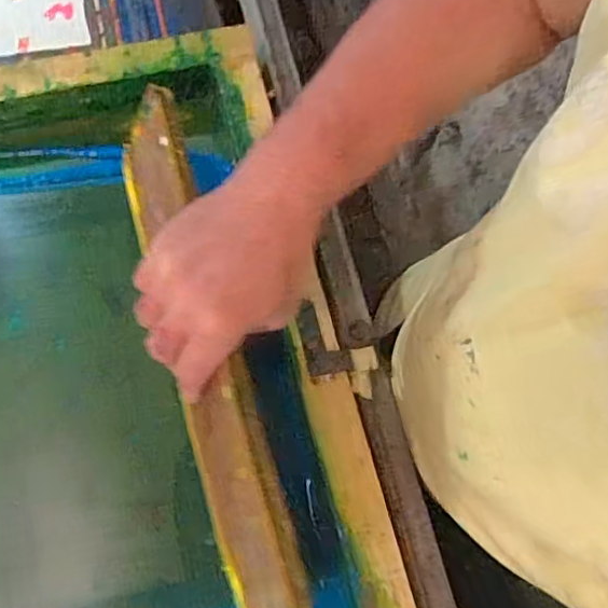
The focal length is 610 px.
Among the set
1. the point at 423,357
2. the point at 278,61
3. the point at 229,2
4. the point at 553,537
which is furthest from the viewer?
the point at 229,2

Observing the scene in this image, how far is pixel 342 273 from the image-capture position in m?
0.485

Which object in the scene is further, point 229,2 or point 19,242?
point 229,2

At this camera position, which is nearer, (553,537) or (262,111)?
(553,537)

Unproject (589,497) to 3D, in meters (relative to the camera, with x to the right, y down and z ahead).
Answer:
(0.144, 0.102, 0.335)

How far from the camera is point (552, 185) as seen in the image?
332 mm

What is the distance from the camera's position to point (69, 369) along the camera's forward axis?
0.481 meters

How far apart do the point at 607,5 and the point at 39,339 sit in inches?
16.88

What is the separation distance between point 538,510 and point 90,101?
488 mm

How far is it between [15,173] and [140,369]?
0.734ft

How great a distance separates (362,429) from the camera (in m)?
0.463

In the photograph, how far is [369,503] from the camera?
440mm

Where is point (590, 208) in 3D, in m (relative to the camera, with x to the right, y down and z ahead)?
(0.129, -0.043, 0.311)

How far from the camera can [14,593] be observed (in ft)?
1.354

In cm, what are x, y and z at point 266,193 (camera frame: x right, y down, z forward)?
(-2.5, -6.7, 37.9)

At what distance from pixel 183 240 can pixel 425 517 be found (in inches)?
11.64

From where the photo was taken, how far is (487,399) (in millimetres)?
398

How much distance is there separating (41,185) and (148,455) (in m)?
0.268

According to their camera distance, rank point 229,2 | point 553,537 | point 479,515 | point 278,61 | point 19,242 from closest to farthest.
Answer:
point 553,537 < point 479,515 < point 19,242 < point 278,61 < point 229,2

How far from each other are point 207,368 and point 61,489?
17.9 centimetres

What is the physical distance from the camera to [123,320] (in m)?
0.495

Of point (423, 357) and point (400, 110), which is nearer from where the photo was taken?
point (400, 110)

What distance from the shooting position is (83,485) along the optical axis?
45.6 centimetres
